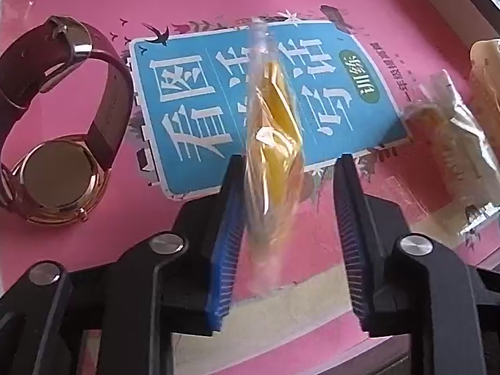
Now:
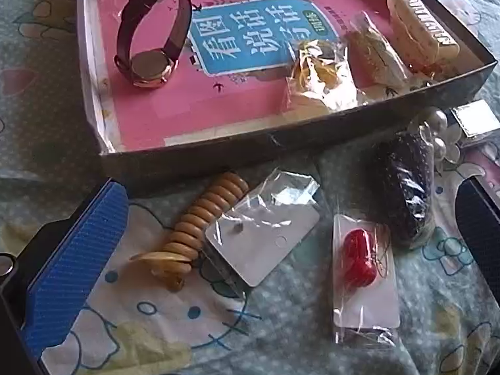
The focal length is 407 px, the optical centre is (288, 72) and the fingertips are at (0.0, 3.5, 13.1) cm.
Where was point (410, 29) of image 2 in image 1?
out of view
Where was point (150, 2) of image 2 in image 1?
[33, 81]
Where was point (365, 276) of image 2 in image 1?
out of view
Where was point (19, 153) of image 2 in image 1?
out of view
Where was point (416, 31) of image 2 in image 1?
out of view
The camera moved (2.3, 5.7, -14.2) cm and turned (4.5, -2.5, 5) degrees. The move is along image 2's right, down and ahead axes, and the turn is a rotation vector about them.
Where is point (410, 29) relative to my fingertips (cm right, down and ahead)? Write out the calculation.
In image 1: out of view, so can't triangulate
Estimated depth: about 32.6 cm
Right of the camera: about 10.1 cm
Down from the camera: about -3.6 cm
Offset = (right, down, depth) - fingertips = (10.1, -3.6, 32.6) - (0.0, 3.5, 13.1) = (10.1, -7.1, 19.5) cm
Between the fingers? no
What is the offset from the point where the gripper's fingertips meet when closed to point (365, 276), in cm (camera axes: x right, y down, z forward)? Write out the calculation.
In image 1: out of view, so can't triangulate
Estimated depth: about 18.9 cm
Right of the camera: about 4.0 cm
Down from the camera: about 10.6 cm
Offset = (right, down, depth) - fingertips = (4.0, 10.6, 18.9) - (0.0, 3.5, 13.1) = (4.0, 7.1, 5.8) cm
Between the fingers? no
